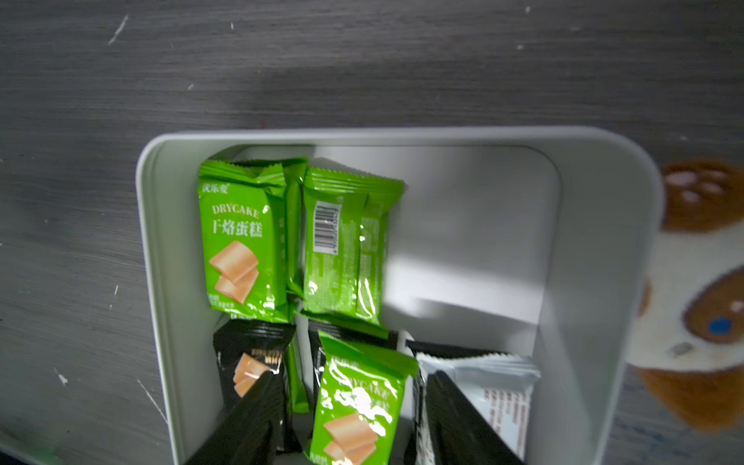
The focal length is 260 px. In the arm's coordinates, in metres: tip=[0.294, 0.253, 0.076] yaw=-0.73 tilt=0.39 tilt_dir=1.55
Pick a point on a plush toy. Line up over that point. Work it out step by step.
Plush toy: pixel (662, 354)
Where the gripper would land: (390, 309)
Error right in the picture: about 0.106 m
Error up in the picture: about 0.009 m, after correcting for the viewing angle (in raw pixels, the point is below the landing spot)
Picture right, in the arm's axes = (cos(yaw), sin(yaw)) = (cos(-0.73), sin(-0.73)) = (0.745, -0.667)
Picture up, in the arm's axes = (-sin(yaw), cos(yaw)) = (0.667, 0.745)
Move = error right * picture right + error up * picture up = 0.106 * (0.745, -0.667) + 0.009 * (0.667, 0.745) = (0.085, -0.064) m
New position = tip + move = (0.294, 0.253) + (0.085, -0.064) = (0.379, 0.189) m
Distance to move = sqrt(0.085^2 + (-0.064)^2) = 0.106 m
Lined up before moving (within 0.02 m)? 0.106 >= 0.02, so no
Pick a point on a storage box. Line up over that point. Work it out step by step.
Storage box: pixel (525, 215)
Where the gripper would land: (390, 309)
Error right in the picture: about 0.065 m
Error up in the picture: about 0.054 m
Picture right, in the arm's axes = (cos(yaw), sin(yaw)) = (cos(-0.73), sin(-0.73)) = (0.745, -0.667)
Picture up, in the arm's axes = (-sin(yaw), cos(yaw)) = (0.667, 0.745)
Move = error right * picture right + error up * picture up = 0.065 * (0.745, -0.667) + 0.054 * (0.667, 0.745) = (0.084, -0.003) m
New position = tip + move = (0.294, 0.253) + (0.084, -0.003) = (0.378, 0.250) m
Distance to move = sqrt(0.084^2 + (-0.003)^2) = 0.084 m
Lined up before moving (within 0.02 m)? 0.084 >= 0.02, so no
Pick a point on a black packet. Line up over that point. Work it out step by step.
Black packet: pixel (262, 340)
Where the gripper would land: (390, 309)
Error right in the picture: about -0.066 m
Error up in the picture: about -0.012 m
Picture right, in the arm's axes = (cos(yaw), sin(yaw)) = (cos(-0.73), sin(-0.73)) = (0.745, -0.667)
Picture up, in the arm's axes = (-sin(yaw), cos(yaw)) = (0.667, 0.745)
Move = error right * picture right + error up * picture up = -0.066 * (0.745, -0.667) + (-0.012) * (0.667, 0.745) = (-0.057, 0.035) m
New position = tip + move = (0.294, 0.253) + (-0.057, 0.035) = (0.237, 0.288) m
Distance to move = sqrt((-0.057)^2 + 0.035^2) = 0.067 m
Lined up before moving (within 0.02 m)? 0.067 >= 0.02, so no
